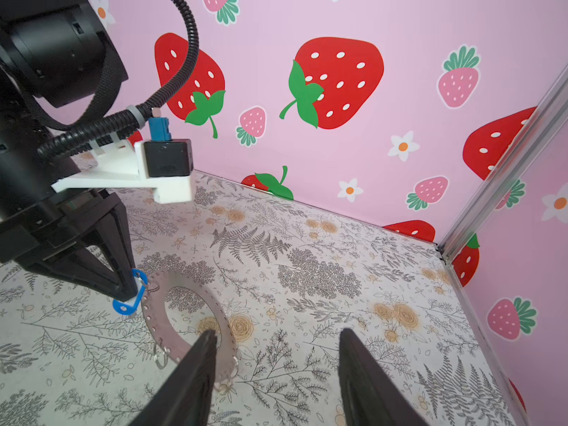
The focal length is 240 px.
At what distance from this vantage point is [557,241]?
390 millimetres

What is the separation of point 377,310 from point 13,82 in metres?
0.493

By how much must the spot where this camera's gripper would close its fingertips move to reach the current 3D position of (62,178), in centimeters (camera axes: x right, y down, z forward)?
(-15.9, -7.2, 7.4)

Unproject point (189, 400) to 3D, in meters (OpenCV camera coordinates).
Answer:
(-0.027, 0.050, 0.069)

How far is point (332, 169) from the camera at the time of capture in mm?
592

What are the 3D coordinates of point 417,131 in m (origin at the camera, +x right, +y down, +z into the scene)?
(0.284, -0.163, 0.513)

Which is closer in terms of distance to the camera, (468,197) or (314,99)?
(314,99)

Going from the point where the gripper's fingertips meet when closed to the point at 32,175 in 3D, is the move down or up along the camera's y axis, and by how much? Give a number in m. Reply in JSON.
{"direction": "up", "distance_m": 0.072}

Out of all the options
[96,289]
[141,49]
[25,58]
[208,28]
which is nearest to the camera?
[25,58]

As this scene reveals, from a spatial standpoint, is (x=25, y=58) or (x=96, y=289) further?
(x=96, y=289)

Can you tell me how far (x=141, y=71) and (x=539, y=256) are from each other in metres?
0.876

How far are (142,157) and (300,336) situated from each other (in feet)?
0.978

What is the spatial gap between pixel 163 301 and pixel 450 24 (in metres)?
0.633

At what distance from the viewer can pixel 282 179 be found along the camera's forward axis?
63.1 cm

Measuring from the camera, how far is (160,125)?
0.579 ft

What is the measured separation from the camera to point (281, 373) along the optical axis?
1.003ft

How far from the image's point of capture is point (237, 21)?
0.474m

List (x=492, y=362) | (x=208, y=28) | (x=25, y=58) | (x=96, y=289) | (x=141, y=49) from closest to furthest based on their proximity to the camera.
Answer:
1. (x=25, y=58)
2. (x=96, y=289)
3. (x=492, y=362)
4. (x=208, y=28)
5. (x=141, y=49)

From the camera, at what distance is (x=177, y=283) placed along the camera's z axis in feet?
1.204

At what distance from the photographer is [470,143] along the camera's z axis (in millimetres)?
505

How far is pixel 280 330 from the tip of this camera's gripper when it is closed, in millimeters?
275

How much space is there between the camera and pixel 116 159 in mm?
175

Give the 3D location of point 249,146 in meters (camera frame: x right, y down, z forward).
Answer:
(-0.089, -0.159, 0.603)

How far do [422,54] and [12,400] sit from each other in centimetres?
72.6

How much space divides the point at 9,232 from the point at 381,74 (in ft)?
1.834

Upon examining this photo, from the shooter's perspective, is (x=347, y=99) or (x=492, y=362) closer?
(x=492, y=362)

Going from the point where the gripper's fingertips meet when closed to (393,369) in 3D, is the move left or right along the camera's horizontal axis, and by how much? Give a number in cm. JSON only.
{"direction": "right", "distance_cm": 15.5}
